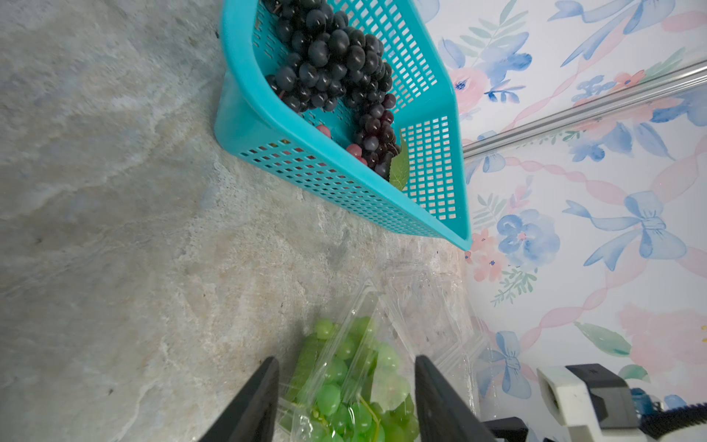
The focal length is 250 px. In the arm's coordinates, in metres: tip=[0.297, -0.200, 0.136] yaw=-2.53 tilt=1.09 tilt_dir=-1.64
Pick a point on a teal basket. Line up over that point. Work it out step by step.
Teal basket: at (251, 135)
Spot straight below the gripper: (211, 340)
Gap right in the picture ≈ -0.017 m (as if seen from straight overhead; perspective puts the point's pixel right of the landing spot)
Gap up in the picture ≈ 0.117 m
Picture right, in the arm's axes = (cos(yaw), sin(yaw)) = (cos(-2.53), sin(-2.53)) = (-0.819, -0.574)
Picture up, in the arm's axes = (-sin(yaw), cos(yaw)) = (0.574, -0.819)
Move = gap right · picture right + gap up · picture up = -0.017 · (-0.819, -0.574) + 0.117 · (0.574, -0.819) = (0.081, -0.086) m
New position = tip + move = (0.297, -0.200) + (0.081, -0.086) = (0.378, -0.286) m
Length of the move = √(0.081² + (-0.086)²) = 0.118 m
Lined up before the move (within 0.02 m)? 0.118 ≥ 0.02, so no
